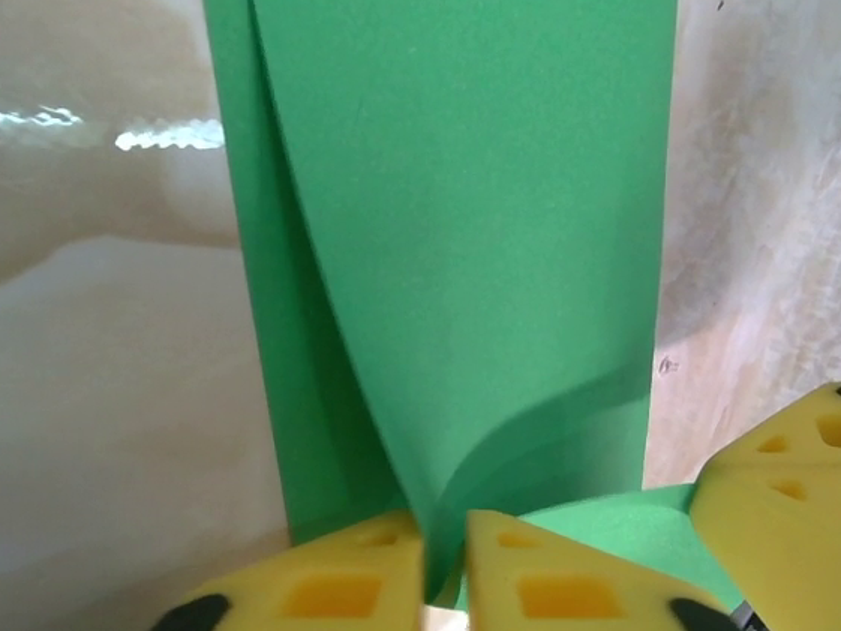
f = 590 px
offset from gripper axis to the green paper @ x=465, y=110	right by 0.1 in and up by 2.4 in
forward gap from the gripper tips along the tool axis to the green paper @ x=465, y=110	0.9 in
